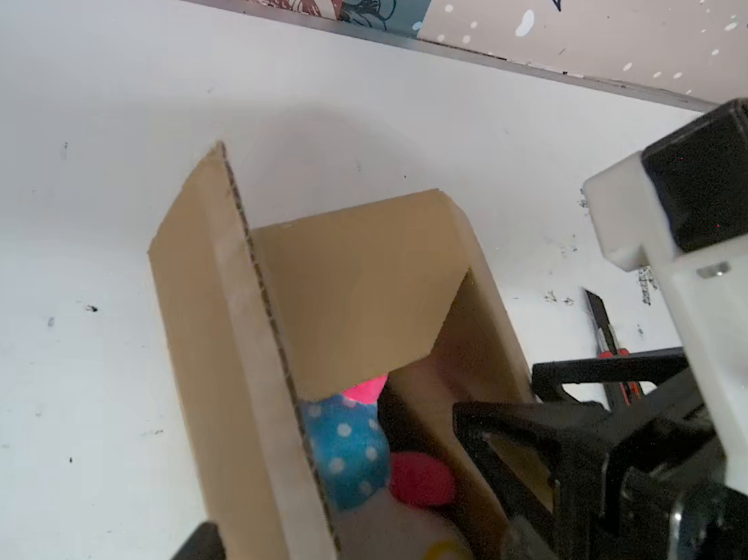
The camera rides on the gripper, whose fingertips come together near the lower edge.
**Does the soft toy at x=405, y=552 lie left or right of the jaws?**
right

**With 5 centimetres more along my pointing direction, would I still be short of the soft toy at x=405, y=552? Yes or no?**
yes

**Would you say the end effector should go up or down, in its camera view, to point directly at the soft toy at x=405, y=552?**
down

